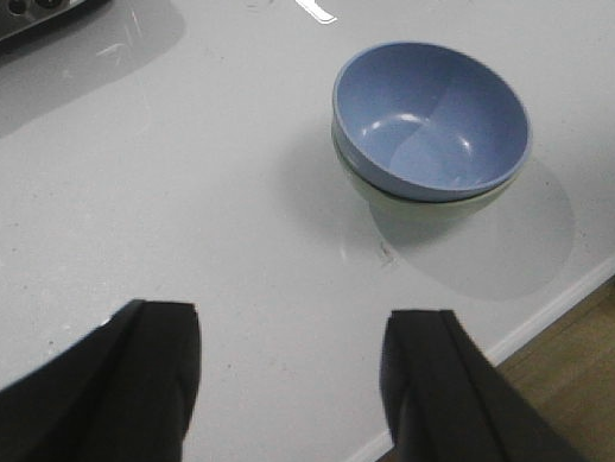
What's the depth of pixel (365, 441) in this frame?
Answer: 345mm.
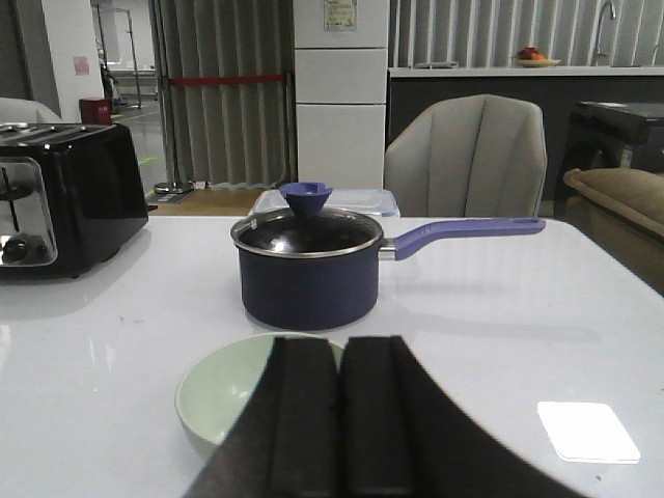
What's the depth of pixel (48, 471) in this frame?
Answer: 364mm.
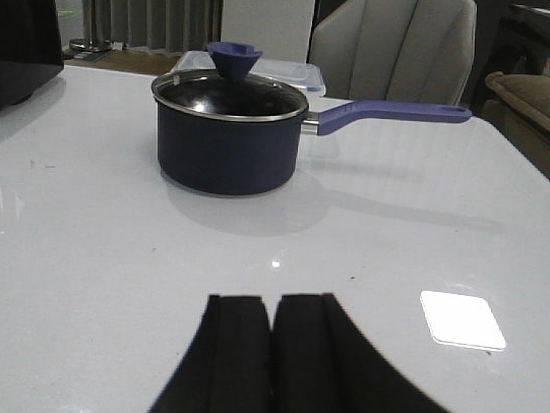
What's the depth of pixel (151, 142) in this frame?
Answer: 631mm.
